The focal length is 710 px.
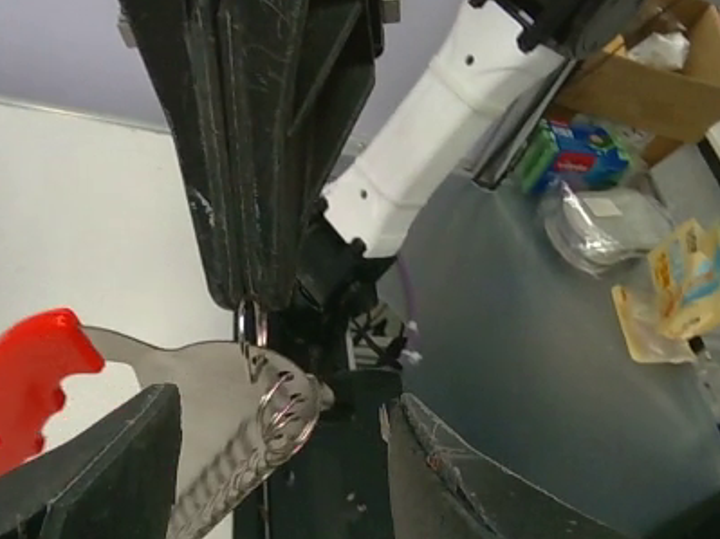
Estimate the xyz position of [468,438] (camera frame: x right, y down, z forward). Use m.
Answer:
(0.101, 0.159, 0.662)

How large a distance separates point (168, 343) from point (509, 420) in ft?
1.096

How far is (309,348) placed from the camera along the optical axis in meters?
0.648

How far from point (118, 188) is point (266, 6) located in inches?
23.84

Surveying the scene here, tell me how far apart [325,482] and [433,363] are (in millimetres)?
181

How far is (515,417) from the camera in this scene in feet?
2.293

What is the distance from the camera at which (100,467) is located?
0.309ft

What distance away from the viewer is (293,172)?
165 mm

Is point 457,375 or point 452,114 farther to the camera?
point 457,375

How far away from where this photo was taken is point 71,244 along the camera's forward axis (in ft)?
2.110

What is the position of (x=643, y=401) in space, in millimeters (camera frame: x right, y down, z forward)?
(303, 142, 773)

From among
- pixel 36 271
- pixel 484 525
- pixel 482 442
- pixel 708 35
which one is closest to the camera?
pixel 484 525

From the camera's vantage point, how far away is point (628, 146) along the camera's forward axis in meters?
0.948

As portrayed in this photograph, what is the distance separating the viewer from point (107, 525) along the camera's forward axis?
0.095 m

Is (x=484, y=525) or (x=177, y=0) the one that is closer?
(x=484, y=525)

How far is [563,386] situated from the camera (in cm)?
74.6

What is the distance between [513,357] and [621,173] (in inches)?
12.69

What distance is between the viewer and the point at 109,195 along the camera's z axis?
0.696 metres

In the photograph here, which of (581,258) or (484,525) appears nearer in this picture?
(484,525)

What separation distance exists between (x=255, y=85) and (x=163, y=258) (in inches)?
21.49

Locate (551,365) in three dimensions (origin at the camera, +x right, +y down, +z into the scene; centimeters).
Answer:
(20.1, 10.2, 76.0)

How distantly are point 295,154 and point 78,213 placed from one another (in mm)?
565

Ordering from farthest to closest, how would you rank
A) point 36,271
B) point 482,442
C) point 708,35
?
point 708,35
point 482,442
point 36,271
